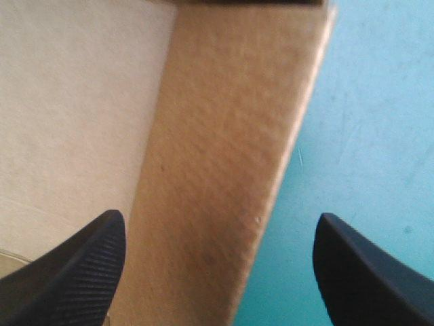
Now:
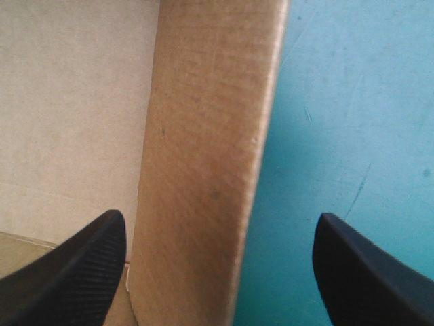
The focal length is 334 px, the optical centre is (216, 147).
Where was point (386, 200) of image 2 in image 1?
hidden
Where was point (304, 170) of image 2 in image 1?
[289, 211]
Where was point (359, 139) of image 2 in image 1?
[347, 187]
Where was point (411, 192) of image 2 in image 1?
[392, 245]
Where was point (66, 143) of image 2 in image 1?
[44, 154]
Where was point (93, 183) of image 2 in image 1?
[69, 198]
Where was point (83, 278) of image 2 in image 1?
on the gripper
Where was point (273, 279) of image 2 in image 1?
[245, 314]
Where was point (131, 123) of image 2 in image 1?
[116, 142]
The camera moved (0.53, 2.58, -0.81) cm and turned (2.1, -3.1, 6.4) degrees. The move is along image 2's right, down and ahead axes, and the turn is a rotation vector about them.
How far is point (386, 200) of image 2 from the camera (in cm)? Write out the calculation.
In image 1: hidden, so can't triangulate
Depth: about 20.3 cm
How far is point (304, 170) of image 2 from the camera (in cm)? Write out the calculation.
In image 1: (289, 211)
Lens distortion: small
With the camera's turn undone = (289, 211) rotated by (-2.1, 3.1, -6.4) degrees = (316, 215)
Disparity in y = 215 - 170 = 45 px
Pixels from centre = 215 - 147 = 68 px
Depth = (focal length * move down - pixels from centre * move ahead) / disparity = (334 * 2.58 - 68 * (-0.81)) / 45 = (861.72 - (-55.08)) / 45 = 916.8 / 45 = 20.4 cm
